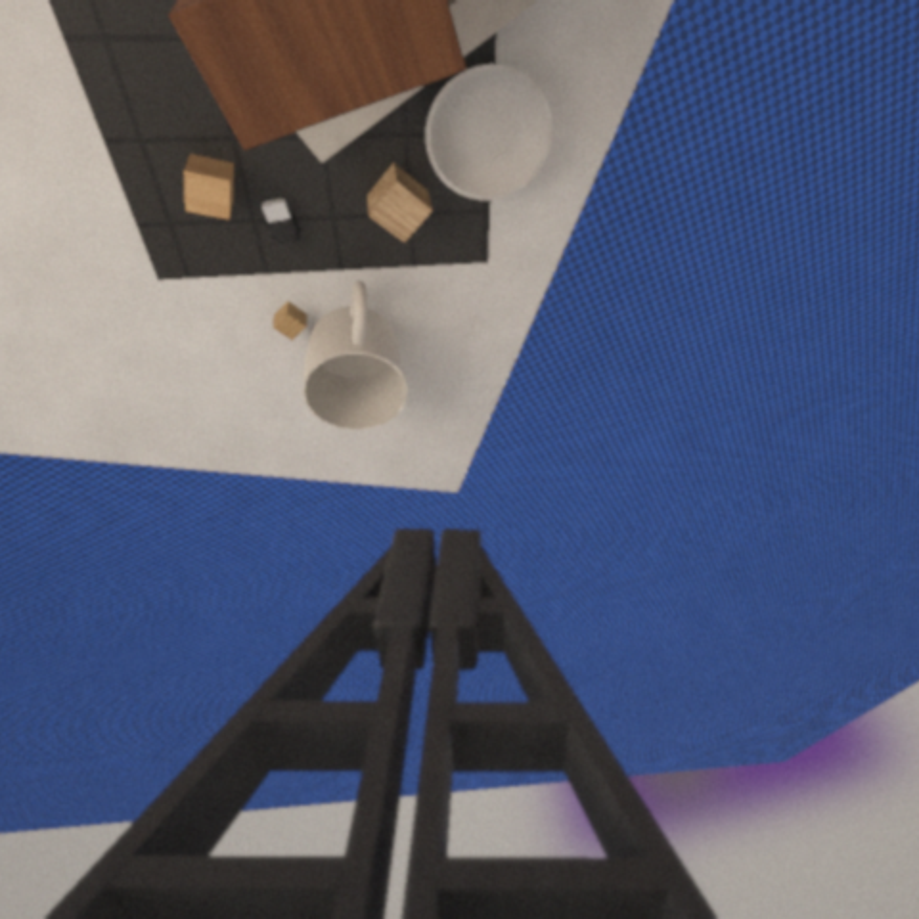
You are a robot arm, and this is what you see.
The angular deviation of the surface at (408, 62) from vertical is 90 deg.
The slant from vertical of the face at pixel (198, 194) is 90 deg.
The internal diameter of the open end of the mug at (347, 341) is 78 mm.
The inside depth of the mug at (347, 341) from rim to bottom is 62 mm.
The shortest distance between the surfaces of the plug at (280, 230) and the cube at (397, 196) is 54 mm.
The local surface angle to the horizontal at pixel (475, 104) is 2 deg.
